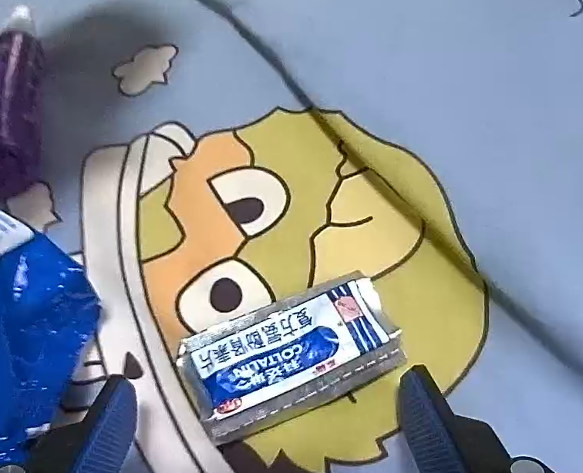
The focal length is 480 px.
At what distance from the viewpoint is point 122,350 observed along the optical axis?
0.14m

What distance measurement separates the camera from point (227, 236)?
0.15 m

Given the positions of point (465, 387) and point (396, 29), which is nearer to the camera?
point (465, 387)

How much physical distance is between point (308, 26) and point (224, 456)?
162 mm

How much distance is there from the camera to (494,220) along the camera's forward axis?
5.32 inches

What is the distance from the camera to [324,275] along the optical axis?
142 millimetres

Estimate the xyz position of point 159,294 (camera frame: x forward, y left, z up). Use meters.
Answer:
(0.143, 0.041, -0.018)

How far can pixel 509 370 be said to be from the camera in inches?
4.75

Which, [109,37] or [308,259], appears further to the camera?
[109,37]

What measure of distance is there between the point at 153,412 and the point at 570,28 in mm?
222

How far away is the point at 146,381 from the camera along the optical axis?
0.440 ft

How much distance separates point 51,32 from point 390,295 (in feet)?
0.70

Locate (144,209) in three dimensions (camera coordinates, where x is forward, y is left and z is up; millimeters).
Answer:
(158, 50, 9)

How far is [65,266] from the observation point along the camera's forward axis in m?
0.12

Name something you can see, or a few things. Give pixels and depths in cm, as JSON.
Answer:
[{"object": "blanket", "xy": [424, 6], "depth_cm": 18.3}, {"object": "medicine packet", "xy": [293, 357], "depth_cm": 12.0}]

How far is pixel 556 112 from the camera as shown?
15.3cm

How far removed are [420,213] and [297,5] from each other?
0.366ft
